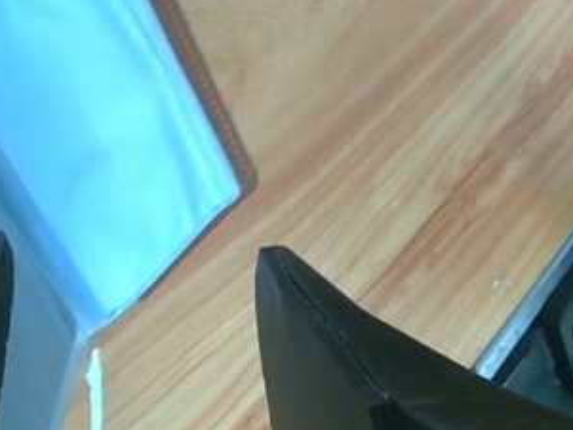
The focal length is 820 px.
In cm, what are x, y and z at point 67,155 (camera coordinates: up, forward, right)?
(1.5, 20.6, -5.7)

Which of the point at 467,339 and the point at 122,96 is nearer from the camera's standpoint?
the point at 122,96

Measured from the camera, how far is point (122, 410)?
0.774 feet

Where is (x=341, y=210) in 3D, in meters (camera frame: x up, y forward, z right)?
(0.002, 0.298, 0.018)

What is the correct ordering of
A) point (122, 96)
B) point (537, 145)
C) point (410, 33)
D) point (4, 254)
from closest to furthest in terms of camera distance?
point (4, 254) → point (122, 96) → point (410, 33) → point (537, 145)

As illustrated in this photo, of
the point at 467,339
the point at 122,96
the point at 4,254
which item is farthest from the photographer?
the point at 467,339

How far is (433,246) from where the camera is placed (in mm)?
339

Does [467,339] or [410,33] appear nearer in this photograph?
[410,33]

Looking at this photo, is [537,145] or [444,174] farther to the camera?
[537,145]

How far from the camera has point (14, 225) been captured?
0.196 meters

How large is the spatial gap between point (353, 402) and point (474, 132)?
0.283 m

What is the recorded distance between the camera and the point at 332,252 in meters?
0.296

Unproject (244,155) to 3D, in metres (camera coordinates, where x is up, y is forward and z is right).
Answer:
(0.019, 0.261, -0.014)

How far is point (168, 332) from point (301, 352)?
0.141m

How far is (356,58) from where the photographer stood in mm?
301

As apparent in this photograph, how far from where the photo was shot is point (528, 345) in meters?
0.395

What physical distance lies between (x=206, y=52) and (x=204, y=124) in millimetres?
26

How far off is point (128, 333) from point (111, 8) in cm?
9.2

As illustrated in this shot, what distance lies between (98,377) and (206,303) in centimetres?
4.3

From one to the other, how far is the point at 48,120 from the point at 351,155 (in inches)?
5.08

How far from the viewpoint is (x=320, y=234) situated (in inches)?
11.47

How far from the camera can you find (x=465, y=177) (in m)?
0.352

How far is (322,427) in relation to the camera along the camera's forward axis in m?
0.100
